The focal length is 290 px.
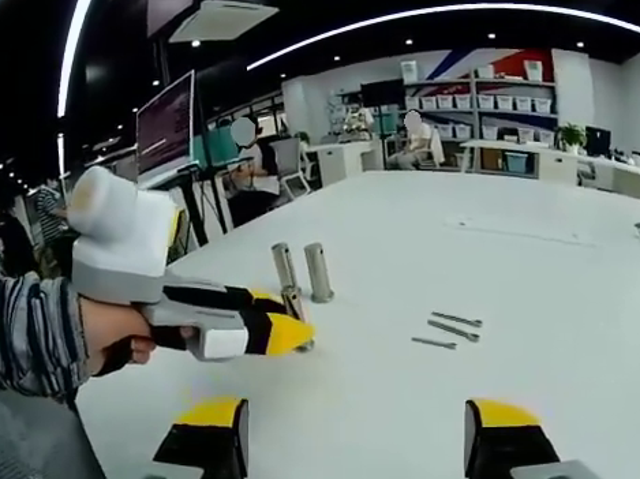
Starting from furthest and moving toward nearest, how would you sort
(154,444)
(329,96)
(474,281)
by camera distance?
(329,96)
(474,281)
(154,444)

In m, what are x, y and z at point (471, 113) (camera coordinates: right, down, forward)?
(2.557, -2.282, 4.216)

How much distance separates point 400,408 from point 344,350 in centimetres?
8.0

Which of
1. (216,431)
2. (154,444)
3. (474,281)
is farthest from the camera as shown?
(474,281)

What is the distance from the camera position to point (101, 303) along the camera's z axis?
0.124 m

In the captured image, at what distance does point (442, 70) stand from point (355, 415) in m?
5.869

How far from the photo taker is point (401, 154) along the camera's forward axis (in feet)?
13.477

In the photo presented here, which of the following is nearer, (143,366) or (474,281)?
(143,366)

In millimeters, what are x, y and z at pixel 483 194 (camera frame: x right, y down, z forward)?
(425, -130, 669)

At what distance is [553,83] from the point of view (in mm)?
2985

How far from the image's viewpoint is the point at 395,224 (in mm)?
524

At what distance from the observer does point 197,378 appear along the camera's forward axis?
22.6cm

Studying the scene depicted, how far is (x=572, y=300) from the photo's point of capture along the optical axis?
226 mm

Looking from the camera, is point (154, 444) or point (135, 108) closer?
point (154, 444)

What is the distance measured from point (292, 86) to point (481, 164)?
13.843 feet

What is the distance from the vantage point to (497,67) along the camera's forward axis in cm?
370.7

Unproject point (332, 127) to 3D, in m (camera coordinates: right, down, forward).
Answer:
(0.229, -2.383, 5.818)

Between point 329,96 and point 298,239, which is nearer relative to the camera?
point 298,239

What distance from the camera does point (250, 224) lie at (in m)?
0.682

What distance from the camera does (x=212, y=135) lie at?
1743 millimetres

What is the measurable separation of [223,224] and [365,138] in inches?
125.89

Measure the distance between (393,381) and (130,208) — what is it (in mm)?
212

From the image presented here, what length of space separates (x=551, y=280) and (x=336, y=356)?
0.919 feet
